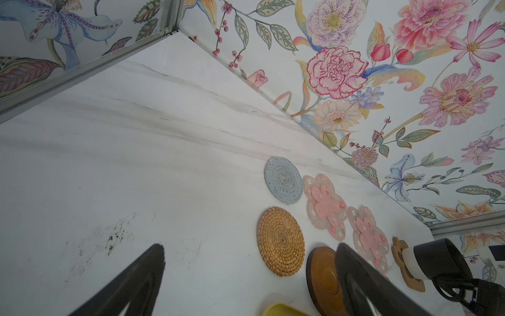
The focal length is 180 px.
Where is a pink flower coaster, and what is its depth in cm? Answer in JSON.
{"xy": [327, 207], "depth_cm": 43.4}
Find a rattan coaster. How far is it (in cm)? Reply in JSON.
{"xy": [281, 244], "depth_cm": 31.7}
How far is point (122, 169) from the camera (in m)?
0.247
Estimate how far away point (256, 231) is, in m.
0.308
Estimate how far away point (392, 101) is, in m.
0.499
